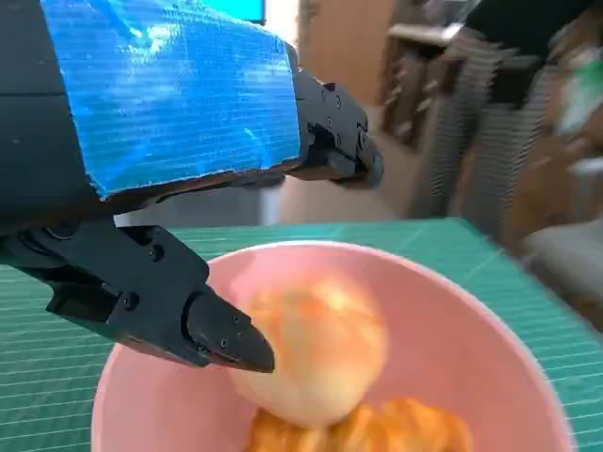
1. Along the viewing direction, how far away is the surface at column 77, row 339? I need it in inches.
I'd estimate 11.2 in.
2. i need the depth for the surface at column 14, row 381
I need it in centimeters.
The camera is 24.9 cm from the surface at column 14, row 381.
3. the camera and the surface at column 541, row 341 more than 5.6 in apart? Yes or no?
yes
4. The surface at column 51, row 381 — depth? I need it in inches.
It's 9.9 in away.
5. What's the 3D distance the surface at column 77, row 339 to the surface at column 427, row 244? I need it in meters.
Estimated: 0.369 m.
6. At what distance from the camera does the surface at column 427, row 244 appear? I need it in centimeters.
Roughly 44.4 cm from the viewpoint.
